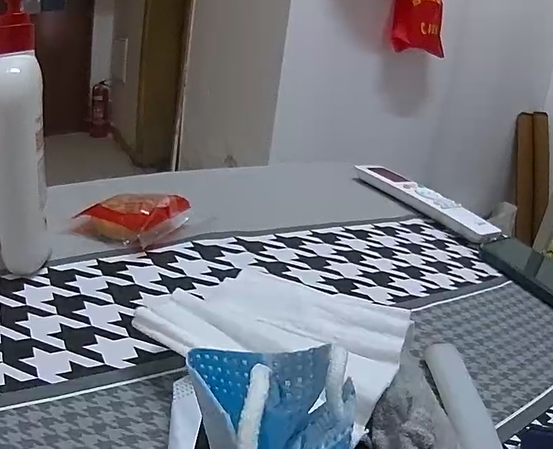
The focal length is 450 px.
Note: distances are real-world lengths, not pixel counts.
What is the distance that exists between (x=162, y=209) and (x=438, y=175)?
171.0 cm

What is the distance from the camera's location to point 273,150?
1.409 m

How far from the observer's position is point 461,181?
194.6 centimetres

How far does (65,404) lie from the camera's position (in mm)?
181

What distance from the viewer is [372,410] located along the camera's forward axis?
0.172 meters

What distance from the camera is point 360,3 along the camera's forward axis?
1.324 metres

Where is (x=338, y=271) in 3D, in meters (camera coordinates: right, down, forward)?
(0.046, 0.034, 0.332)

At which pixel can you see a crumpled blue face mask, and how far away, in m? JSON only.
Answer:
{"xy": [276, 437], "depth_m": 0.078}

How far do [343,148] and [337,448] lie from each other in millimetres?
1507

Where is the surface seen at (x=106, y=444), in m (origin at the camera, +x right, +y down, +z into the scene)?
(-0.072, 0.091, 0.165)

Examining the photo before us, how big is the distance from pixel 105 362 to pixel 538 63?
7.788ft

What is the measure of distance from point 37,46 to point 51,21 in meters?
0.225

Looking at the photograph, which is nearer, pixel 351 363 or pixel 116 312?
pixel 351 363

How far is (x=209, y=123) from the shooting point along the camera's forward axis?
1.801 metres

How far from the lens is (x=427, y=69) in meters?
1.575

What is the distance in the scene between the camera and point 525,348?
27.6 centimetres

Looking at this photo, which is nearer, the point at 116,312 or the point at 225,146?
the point at 116,312

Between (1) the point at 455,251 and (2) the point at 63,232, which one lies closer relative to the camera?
(2) the point at 63,232
